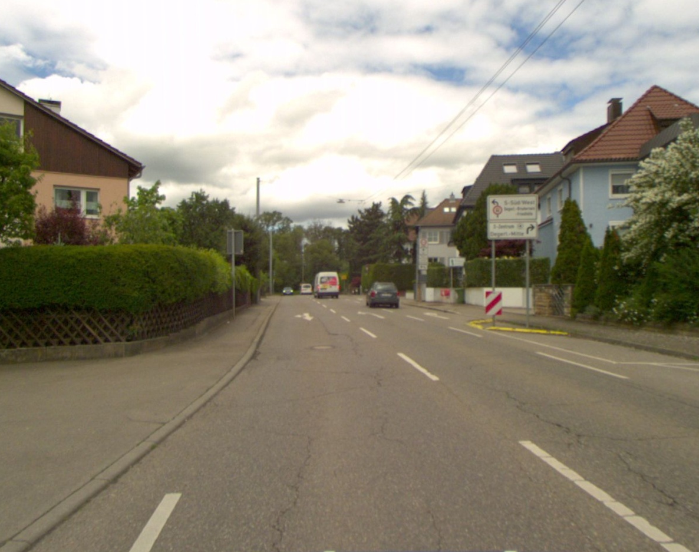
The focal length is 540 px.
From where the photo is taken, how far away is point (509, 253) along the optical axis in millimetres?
31153

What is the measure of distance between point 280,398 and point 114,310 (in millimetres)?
4517

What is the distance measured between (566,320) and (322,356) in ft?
37.2

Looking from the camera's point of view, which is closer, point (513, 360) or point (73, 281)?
point (73, 281)

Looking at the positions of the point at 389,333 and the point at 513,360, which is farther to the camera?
the point at 389,333

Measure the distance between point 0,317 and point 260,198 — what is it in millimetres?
26477

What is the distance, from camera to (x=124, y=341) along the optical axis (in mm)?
10545

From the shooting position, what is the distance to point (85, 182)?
21.1 m

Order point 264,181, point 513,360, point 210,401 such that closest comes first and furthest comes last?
point 210,401 → point 513,360 → point 264,181

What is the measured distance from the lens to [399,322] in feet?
67.8

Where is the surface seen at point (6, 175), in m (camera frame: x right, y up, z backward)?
(-6.36, 1.84, -9.71)

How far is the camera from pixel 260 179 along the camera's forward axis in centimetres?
3615

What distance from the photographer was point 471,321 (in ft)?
71.1

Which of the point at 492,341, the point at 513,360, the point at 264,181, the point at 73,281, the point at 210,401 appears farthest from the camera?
the point at 264,181

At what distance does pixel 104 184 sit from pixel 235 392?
16.5 metres

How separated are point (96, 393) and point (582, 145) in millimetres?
31707

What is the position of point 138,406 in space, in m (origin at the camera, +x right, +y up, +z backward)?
(-2.85, -1.76, -7.10)

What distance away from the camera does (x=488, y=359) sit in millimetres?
11088

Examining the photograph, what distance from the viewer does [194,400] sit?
7.53 meters

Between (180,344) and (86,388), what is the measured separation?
3.90 m

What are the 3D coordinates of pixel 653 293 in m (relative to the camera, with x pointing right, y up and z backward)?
(8.26, -0.47, -14.94)

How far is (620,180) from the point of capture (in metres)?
28.7

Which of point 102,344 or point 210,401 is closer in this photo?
point 210,401
